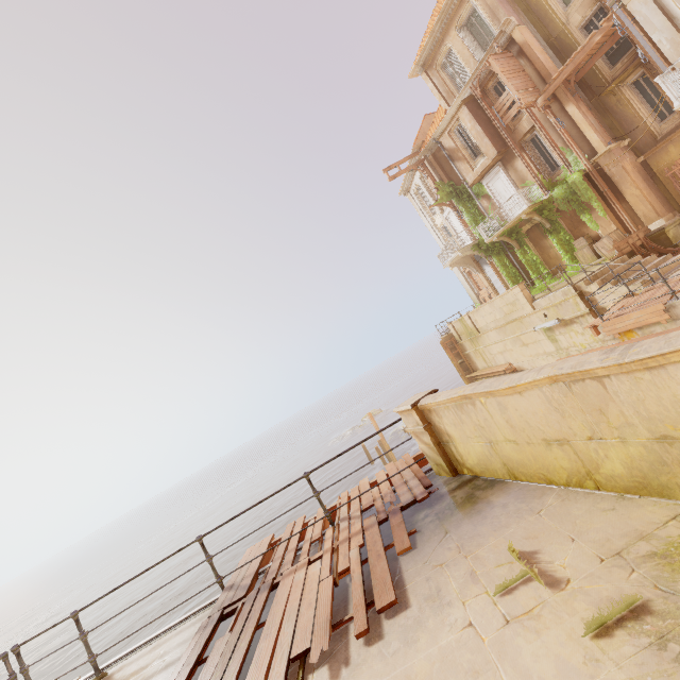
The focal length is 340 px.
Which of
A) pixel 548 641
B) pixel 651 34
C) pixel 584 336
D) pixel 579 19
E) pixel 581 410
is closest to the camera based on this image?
pixel 548 641

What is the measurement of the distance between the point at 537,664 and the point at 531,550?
0.95 meters

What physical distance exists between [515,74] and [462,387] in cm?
2086

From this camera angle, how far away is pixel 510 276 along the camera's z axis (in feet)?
76.5

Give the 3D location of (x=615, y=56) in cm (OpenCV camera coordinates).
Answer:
(1325, -1361, 1634)

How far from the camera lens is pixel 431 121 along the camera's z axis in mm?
26500

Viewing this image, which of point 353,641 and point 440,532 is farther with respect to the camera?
point 440,532

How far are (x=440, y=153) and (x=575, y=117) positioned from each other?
29.7ft

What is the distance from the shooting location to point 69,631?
43.3 meters

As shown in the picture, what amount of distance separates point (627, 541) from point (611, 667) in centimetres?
94

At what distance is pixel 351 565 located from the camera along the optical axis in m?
3.94

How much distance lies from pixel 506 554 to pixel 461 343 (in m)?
22.9

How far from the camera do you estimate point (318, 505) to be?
117ft

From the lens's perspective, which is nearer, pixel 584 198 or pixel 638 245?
pixel 638 245

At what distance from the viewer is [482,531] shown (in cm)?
340

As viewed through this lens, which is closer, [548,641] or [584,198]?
[548,641]

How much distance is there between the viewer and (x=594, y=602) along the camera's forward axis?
2137 mm

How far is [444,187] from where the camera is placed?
24609 millimetres

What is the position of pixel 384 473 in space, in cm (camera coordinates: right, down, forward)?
(84, 254, 646)

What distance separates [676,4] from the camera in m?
10.4

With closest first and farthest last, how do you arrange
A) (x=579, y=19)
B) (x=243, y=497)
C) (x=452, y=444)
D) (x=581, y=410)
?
(x=581, y=410) → (x=452, y=444) → (x=579, y=19) → (x=243, y=497)

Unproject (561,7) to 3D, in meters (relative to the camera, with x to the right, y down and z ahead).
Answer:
(11.12, -16.66, 17.06)

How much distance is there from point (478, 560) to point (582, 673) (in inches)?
49.1
